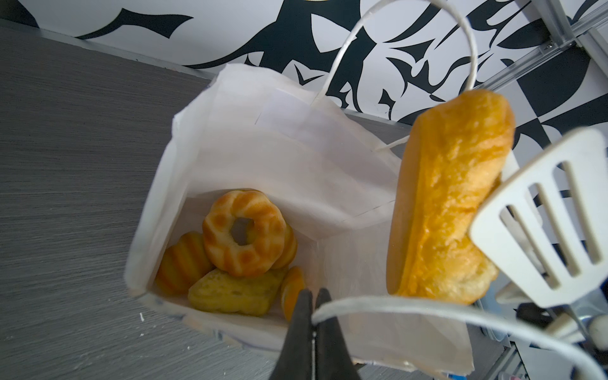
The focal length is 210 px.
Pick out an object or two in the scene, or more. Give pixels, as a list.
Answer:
- ring pastry [243,233]

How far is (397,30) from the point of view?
17.90 inches

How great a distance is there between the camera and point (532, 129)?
23.56 inches

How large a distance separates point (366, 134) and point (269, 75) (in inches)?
3.44

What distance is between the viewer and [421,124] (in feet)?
0.352

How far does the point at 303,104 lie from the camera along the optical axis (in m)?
0.162

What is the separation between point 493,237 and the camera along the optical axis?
0.325 feet

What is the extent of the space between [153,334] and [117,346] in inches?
1.28

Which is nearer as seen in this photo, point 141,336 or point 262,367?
point 141,336

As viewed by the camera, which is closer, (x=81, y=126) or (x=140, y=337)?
(x=140, y=337)

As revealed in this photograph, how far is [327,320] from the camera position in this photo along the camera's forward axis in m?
0.073

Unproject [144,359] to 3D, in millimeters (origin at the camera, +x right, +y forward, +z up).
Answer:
(-194, 248, -195)

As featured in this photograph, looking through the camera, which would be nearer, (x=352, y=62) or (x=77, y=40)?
(x=77, y=40)

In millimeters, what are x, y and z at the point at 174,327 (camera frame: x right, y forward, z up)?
(-174, 271, -174)

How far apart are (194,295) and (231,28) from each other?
403 millimetres

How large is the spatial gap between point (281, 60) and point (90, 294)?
0.466 meters

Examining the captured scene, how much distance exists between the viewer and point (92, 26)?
1.088 ft

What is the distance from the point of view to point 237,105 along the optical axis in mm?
155
